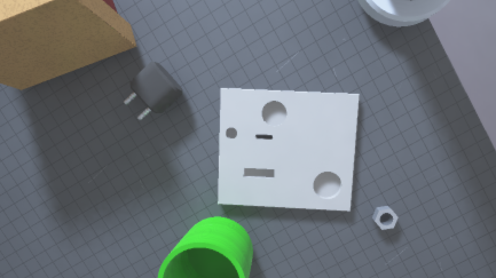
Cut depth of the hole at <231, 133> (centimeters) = 0.7
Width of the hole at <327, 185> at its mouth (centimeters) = 2.7
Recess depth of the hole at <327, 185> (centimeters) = 0.7
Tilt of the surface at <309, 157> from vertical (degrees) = 90
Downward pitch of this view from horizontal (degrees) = 82
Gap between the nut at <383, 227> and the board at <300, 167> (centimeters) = 2.5
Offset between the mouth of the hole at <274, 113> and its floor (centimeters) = 0.7
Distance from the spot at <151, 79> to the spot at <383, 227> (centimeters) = 25.2
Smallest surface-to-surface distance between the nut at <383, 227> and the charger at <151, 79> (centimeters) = 21.5
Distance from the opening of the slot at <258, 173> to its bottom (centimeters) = 0.6
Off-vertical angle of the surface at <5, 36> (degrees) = 13
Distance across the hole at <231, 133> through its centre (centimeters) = 1.1
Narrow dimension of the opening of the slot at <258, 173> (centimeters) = 0.9
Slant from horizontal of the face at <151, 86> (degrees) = 0
